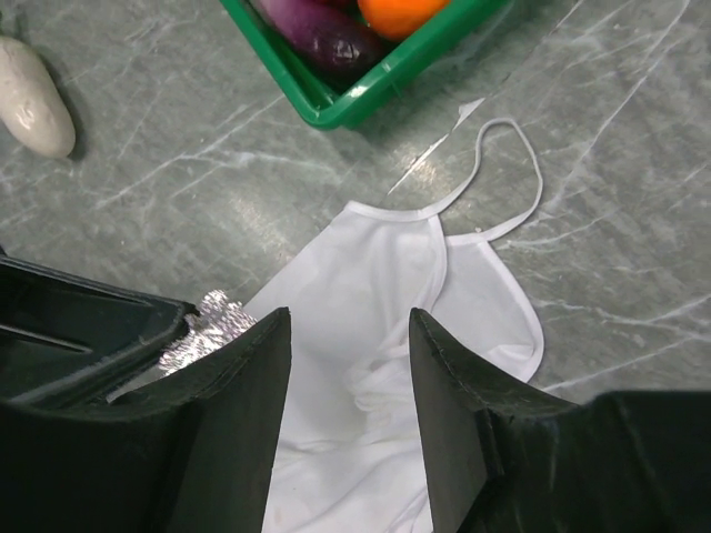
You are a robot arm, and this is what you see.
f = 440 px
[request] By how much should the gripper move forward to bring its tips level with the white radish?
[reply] 11 in
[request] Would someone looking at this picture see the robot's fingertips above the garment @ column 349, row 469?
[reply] yes
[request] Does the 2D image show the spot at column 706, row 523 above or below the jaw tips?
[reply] below
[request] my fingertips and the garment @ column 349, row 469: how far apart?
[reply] 9 in
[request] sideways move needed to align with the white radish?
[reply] 12 in left
